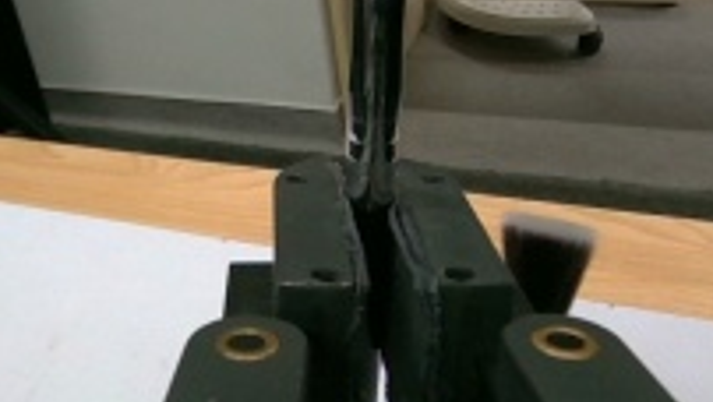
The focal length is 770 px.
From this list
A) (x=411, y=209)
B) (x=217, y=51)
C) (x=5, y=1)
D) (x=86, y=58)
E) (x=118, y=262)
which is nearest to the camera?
(x=411, y=209)

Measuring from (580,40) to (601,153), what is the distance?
431 mm

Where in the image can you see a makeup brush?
(382, 19)

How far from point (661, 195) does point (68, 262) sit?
122.8 centimetres

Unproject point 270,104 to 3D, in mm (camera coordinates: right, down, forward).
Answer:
(-194, -215, 1683)

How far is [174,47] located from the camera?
166.4 centimetres

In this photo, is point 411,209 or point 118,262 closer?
point 411,209

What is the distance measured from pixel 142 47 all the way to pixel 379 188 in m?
1.697

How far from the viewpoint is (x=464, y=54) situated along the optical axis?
196.0cm

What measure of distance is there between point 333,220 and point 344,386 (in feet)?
0.069

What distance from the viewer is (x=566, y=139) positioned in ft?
5.254

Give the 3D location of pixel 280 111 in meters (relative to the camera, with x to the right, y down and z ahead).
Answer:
(-0.172, -0.200, 1.694)

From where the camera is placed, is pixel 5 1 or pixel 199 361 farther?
pixel 5 1

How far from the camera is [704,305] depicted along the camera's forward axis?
1.241 ft

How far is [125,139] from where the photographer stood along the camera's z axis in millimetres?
1722

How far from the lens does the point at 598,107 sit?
5.537 feet

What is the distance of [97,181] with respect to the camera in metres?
0.518

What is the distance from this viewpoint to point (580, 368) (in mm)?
69
